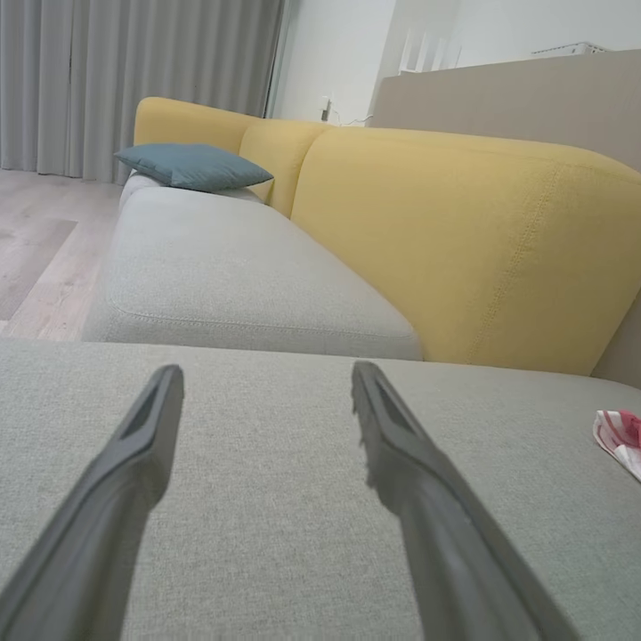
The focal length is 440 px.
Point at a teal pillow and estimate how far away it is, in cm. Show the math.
Pixel: (198, 167)
Endpoints: (119, 160), (269, 173)
Span in the image = sqrt((269 - 119)**2 + (173 - 160)**2) = 151 px
Actual span ~ 61.5 cm
Distance from the camera = focal length * actual span / span in the image = 440 * 61.5 / 151 = 179.2 cm
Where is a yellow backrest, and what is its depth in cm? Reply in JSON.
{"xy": [496, 230], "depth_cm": 68.3}
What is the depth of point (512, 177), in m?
0.680
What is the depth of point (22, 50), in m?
2.927
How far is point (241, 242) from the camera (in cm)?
94.8
